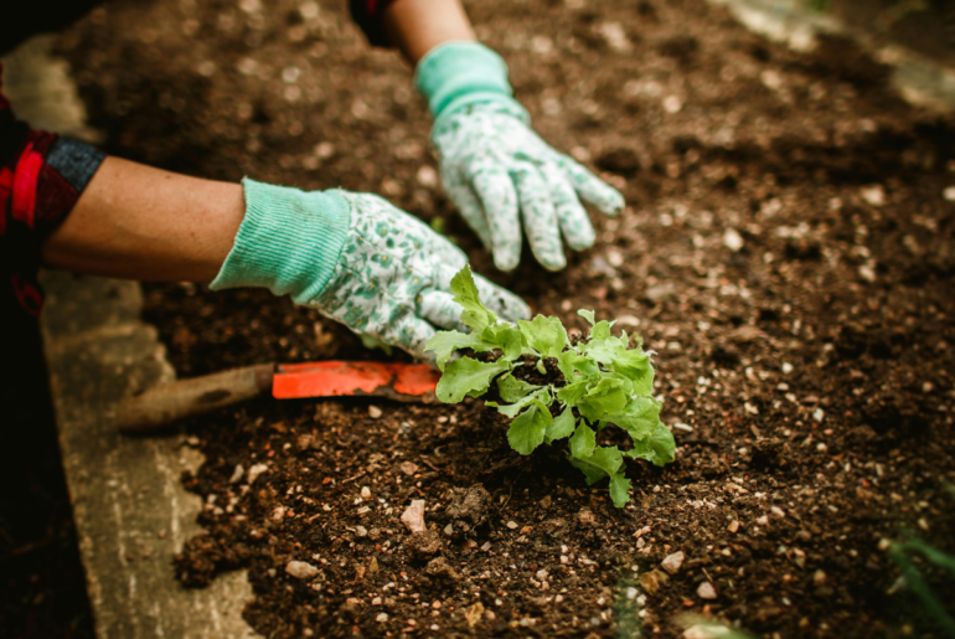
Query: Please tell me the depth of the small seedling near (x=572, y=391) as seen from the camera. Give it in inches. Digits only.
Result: 16.2
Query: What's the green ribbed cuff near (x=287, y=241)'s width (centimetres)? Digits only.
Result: 9.7
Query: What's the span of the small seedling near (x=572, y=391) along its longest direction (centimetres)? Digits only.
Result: 16.5
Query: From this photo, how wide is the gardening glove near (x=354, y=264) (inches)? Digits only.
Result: 3.7
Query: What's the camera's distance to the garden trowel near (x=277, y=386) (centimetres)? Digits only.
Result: 49.1
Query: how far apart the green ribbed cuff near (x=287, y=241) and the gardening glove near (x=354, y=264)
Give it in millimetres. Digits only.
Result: 50
